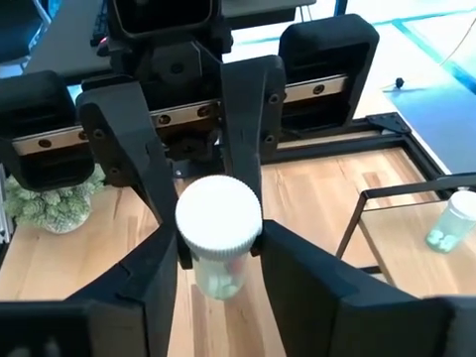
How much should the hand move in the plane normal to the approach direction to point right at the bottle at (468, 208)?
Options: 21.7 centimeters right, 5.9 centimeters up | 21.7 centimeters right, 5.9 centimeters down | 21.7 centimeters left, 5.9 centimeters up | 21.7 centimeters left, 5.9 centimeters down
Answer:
21.7 centimeters right, 5.9 centimeters down
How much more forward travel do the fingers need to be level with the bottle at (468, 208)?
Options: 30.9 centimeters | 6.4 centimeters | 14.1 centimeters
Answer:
14.1 centimeters
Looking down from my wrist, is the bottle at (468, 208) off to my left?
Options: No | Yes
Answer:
No
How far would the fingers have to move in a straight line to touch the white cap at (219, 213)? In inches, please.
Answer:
0.5 inches
